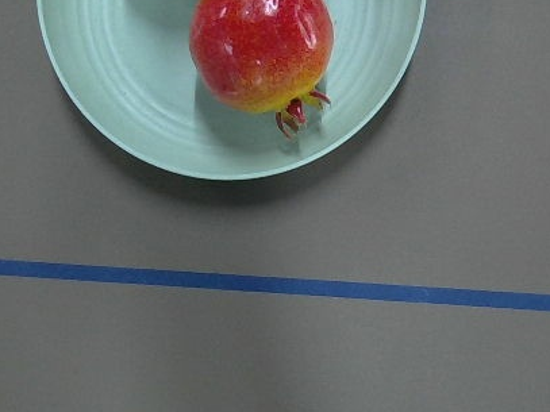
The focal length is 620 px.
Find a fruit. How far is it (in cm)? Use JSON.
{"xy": [262, 26], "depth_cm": 31.9}
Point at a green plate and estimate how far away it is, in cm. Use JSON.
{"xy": [115, 31], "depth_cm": 38.5}
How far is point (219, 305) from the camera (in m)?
0.395
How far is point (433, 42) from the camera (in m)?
0.385
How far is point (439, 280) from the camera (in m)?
0.387
